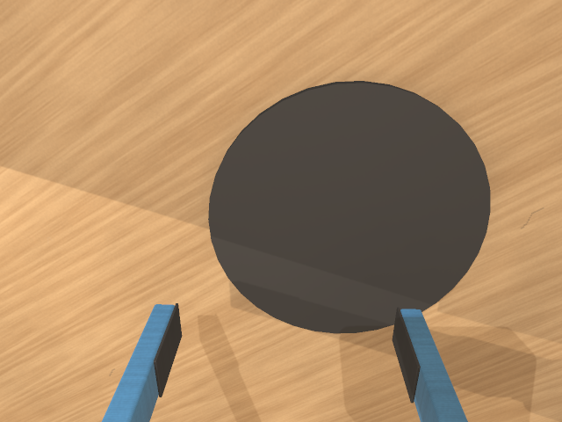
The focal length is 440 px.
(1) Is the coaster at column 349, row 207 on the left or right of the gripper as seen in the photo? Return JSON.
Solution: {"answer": "right"}
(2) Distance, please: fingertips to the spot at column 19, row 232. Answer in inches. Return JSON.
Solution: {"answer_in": 4.3}
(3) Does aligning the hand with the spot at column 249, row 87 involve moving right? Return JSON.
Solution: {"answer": false}
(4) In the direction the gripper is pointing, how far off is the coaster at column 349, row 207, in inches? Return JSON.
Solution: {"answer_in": 0.8}
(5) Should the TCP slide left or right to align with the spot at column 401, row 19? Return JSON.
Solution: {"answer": "right"}
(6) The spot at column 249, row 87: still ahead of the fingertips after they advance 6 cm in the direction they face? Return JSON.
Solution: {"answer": false}
